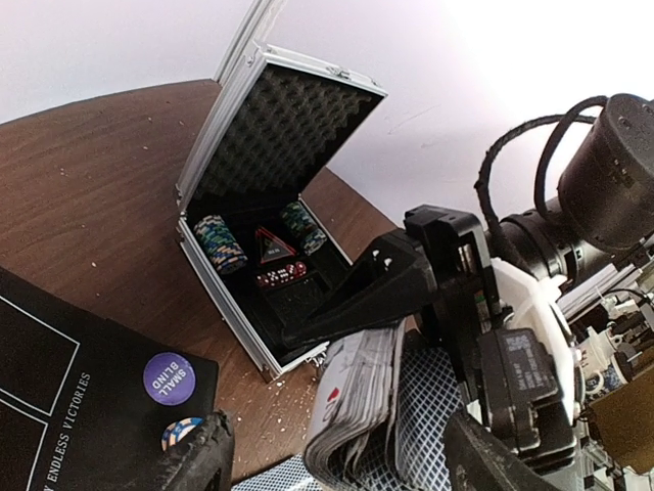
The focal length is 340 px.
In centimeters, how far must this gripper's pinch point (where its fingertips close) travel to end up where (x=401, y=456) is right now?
2.8

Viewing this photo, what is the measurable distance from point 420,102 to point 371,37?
17.4 cm

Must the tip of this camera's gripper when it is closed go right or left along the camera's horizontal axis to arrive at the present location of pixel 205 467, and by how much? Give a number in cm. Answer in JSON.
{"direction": "left", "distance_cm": 3.4}

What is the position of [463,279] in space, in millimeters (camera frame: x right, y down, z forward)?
(56, 11, 144)

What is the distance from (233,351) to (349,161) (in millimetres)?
537

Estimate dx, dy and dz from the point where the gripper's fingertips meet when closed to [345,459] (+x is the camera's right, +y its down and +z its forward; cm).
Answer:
(0.2, 1.4, 0.5)

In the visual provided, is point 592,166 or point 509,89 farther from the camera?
point 509,89

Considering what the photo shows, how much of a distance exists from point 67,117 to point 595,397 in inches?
47.04

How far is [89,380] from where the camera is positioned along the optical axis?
0.221 meters

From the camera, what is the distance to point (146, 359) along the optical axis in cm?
26.4

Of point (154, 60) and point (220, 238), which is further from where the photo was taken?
point (154, 60)

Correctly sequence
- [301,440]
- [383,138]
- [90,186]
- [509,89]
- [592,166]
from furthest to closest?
[383,138], [509,89], [90,186], [301,440], [592,166]

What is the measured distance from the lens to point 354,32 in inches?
24.32

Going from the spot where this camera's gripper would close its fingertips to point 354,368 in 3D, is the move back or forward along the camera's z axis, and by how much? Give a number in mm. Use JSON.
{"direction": "forward", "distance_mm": 26}

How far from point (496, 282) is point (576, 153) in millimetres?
76

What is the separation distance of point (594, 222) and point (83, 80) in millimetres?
640

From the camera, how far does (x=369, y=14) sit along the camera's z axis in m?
0.589

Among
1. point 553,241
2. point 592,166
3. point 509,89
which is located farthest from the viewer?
point 509,89

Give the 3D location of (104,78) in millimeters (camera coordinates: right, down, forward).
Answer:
(-387, -295, 431)

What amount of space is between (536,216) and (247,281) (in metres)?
0.316

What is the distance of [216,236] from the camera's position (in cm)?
36.1

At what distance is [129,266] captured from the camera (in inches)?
12.49

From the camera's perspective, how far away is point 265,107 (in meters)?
0.318

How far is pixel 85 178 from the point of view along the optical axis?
342mm

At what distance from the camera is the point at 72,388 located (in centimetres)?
20.7

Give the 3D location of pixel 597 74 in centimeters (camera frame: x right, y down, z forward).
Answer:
(48.5, -33.7, 45.0)

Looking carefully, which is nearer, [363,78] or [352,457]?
[352,457]
